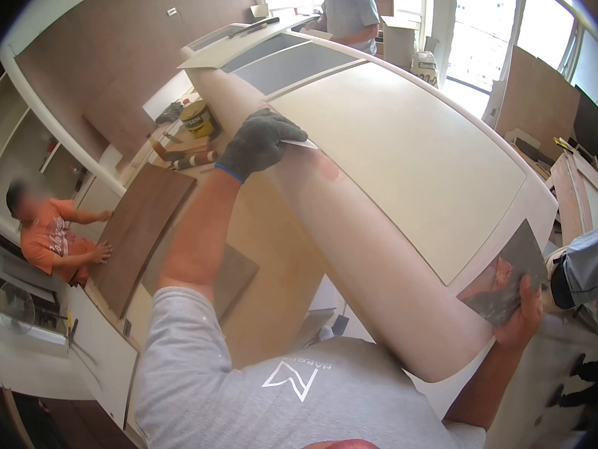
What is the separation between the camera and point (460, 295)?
238 mm

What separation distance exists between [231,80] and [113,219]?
100.3 centimetres

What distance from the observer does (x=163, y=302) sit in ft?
0.862

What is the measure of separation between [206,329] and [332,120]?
18.21 inches

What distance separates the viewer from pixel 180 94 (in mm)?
2155

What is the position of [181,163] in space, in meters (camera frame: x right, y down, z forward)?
(-0.599, -0.311, 1.031)

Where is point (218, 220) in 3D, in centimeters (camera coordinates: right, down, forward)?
(-12.6, -0.6, 34.6)

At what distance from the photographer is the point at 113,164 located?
1516 mm

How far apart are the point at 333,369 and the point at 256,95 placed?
0.661 metres

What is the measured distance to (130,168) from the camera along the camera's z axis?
1.584 m

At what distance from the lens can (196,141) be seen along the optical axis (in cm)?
105.9

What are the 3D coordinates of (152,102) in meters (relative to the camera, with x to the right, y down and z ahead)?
(-1.450, -1.206, 1.685)

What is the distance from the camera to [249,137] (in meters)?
0.350

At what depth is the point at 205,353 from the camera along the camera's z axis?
0.760ft

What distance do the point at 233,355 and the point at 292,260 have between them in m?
0.381

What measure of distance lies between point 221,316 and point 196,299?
0.466m

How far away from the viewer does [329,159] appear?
0.417 metres

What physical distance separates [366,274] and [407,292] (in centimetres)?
7.5
